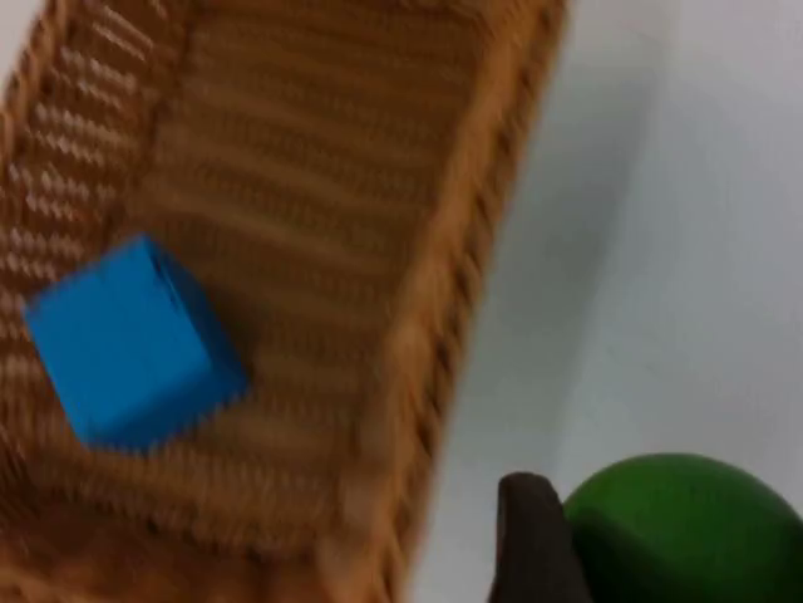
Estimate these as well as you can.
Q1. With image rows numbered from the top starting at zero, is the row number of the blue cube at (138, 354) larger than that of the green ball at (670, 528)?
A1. no

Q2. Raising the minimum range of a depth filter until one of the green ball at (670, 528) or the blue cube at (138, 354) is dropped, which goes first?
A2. the green ball

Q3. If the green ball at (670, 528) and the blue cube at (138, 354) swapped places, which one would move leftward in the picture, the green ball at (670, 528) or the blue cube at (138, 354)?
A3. the green ball

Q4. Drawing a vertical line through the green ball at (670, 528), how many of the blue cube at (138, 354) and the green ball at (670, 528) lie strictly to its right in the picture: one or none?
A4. none

